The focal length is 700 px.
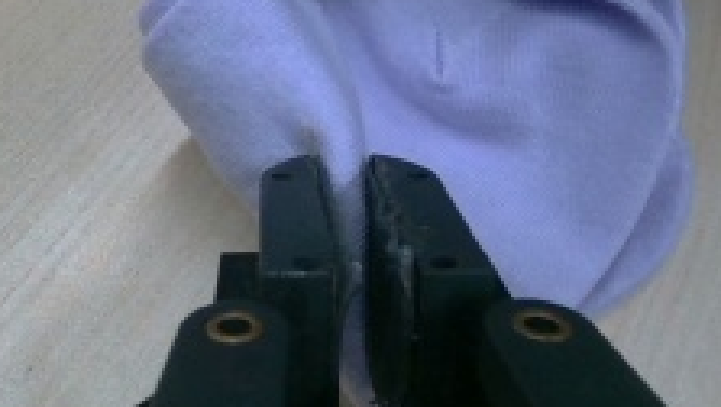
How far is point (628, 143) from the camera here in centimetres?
12.1

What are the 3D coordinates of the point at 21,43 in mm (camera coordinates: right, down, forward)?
(-71, -34, 139)

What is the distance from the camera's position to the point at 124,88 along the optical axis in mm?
140

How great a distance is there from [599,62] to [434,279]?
64 mm

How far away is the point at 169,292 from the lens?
0.415ft

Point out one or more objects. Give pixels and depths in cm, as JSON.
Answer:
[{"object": "sock", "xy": [505, 69], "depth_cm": 12.1}]

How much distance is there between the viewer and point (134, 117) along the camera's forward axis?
0.452 feet

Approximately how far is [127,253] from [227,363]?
72 mm

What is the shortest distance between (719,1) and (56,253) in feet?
0.532

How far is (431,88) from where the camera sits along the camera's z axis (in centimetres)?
12.0

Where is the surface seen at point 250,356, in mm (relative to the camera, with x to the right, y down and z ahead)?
(-10, 14, 64)

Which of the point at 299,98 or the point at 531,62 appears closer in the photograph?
the point at 299,98

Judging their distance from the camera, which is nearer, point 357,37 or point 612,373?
point 612,373

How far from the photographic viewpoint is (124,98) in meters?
0.139

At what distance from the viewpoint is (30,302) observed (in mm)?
121

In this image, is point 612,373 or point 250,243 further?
point 250,243

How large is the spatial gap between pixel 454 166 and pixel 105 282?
66 mm

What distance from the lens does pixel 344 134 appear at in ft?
0.327
